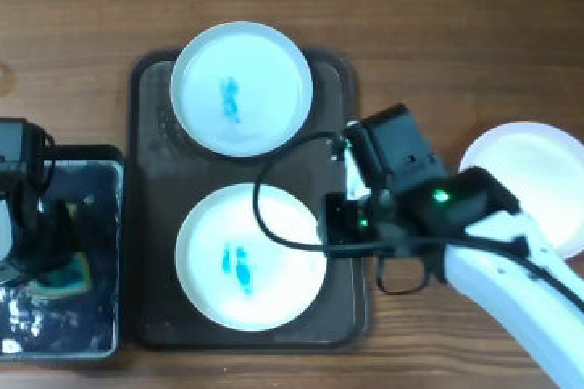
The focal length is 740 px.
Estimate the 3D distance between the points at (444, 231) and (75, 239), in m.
0.417
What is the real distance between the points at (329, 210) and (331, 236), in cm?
2.5
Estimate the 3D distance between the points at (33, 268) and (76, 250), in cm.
5.0
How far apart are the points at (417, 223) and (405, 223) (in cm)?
0.9
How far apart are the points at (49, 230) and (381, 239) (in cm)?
34.2
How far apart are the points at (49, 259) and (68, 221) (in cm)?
4.6
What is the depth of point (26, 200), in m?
0.652
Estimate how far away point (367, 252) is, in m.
0.729
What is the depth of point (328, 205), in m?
0.725
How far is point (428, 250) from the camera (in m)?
0.567
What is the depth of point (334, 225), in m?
0.723
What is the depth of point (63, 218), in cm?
81.1
